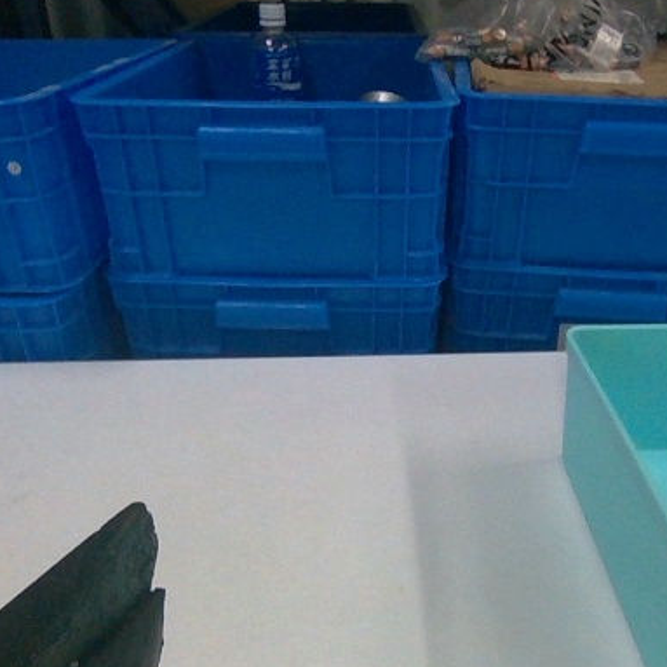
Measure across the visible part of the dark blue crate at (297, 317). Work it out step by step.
Real size ≈ 29.2 cm
Endpoints: (122, 315), (435, 320)
Size in the image = √((435 − 122)² + (320 − 315)²) = 313 px
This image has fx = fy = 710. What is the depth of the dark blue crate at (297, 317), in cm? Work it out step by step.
Depth = focal length × real size ÷ size in the image = 710 × 29.2 ÷ 313 = 66.2 cm
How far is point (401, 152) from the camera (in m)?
0.578
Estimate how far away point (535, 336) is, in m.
0.701
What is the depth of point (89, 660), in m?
0.081
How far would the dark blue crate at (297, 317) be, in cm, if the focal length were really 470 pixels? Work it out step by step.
Depth = focal length × real size ÷ size in the image = 470 × 29.2 ÷ 313 = 43.8 cm
